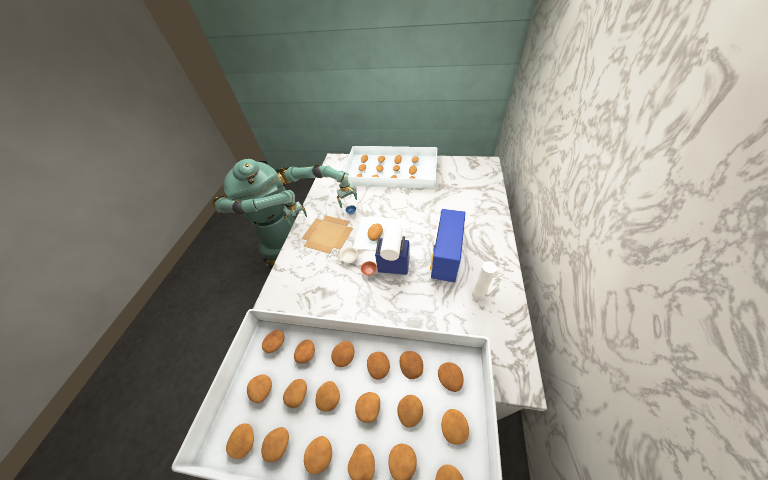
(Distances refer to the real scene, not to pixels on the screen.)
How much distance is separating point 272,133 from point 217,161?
2.791 feet

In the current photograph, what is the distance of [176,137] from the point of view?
2869 mm

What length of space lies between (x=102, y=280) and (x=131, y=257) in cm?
28.4

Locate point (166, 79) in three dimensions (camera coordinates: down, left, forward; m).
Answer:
(-1.611, 2.184, 2.720)

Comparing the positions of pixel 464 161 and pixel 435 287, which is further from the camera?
pixel 464 161

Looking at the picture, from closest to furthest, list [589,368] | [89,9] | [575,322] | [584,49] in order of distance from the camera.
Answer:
[589,368] → [575,322] → [584,49] → [89,9]

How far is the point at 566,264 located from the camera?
1.312 metres

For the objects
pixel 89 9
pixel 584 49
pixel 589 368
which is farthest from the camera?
pixel 89 9

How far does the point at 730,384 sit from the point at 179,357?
293.0 cm

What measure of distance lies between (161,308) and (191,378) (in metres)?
0.814

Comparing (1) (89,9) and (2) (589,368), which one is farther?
(1) (89,9)

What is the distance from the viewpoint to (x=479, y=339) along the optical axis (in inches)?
47.79

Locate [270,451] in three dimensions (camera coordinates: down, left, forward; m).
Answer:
(0.829, 0.445, 1.062)

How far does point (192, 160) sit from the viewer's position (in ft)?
10.102

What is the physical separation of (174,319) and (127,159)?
1.489 metres

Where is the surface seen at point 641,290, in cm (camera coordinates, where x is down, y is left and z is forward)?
(15.9, -80.8, 85.0)

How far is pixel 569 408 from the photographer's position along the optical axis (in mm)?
1202

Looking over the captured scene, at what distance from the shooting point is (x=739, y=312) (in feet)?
1.916

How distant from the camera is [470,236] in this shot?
1.731 m

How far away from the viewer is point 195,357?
2156mm

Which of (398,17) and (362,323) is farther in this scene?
(398,17)

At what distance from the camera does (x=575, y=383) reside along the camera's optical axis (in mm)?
1170

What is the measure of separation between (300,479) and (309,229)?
1309 mm
